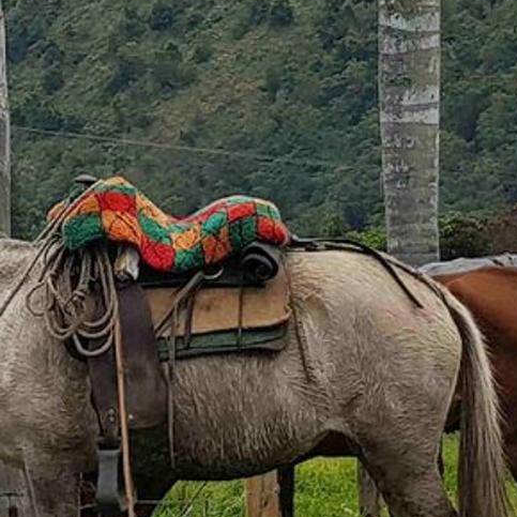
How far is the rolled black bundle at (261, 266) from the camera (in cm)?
556.6
